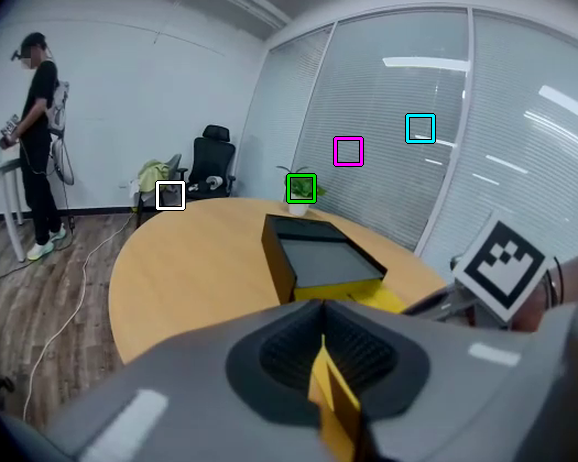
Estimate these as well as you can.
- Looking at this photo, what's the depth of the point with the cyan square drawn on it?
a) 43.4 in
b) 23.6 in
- b) 23.6 in
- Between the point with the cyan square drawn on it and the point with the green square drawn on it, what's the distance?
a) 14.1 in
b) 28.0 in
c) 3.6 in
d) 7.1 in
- b) 28.0 in
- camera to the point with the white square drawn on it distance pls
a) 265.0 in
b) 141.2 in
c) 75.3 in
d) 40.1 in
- c) 75.3 in
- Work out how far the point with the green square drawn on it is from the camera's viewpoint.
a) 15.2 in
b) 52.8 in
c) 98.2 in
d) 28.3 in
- d) 28.3 in
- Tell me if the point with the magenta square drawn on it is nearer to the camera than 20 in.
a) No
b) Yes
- a) No
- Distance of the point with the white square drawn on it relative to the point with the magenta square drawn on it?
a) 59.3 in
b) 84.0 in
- b) 84.0 in
